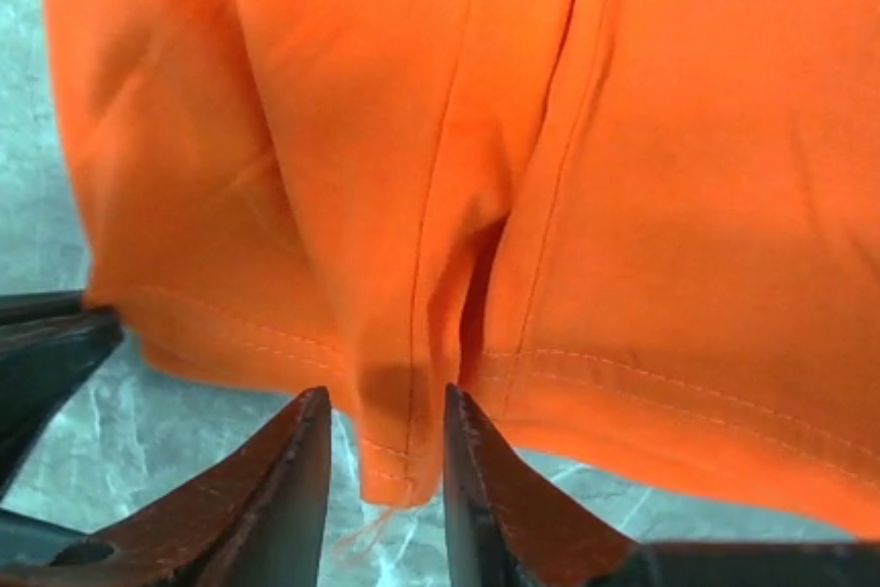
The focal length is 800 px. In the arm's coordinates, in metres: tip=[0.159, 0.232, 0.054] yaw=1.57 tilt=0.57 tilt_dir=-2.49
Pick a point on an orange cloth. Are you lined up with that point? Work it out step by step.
Orange cloth: pixel (637, 135)
Going straight down, the gripper lands at: (412, 376)
Offset right in the picture ~ 0.036 m
Offset up in the picture ~ 0.047 m
Picture right, in the arm's axes = (cos(yaw), sin(yaw)) = (cos(1.57), sin(1.57)) = (0.001, 1.000)
Picture up, in the arm's axes = (-sin(yaw), cos(yaw)) = (-1.000, 0.001)
Move = offset right * picture right + offset up * picture up = 0.036 * (0.001, 1.000) + 0.047 * (-1.000, 0.001) = (-0.047, 0.036) m
New position = tip + move = (0.159, 0.232) + (-0.047, 0.036) = (0.112, 0.268) m
Distance to move = sqrt((-0.047)**2 + 0.036**2) = 0.059 m
Lined up (within 0.02 m)? 0.059 >= 0.02, so no
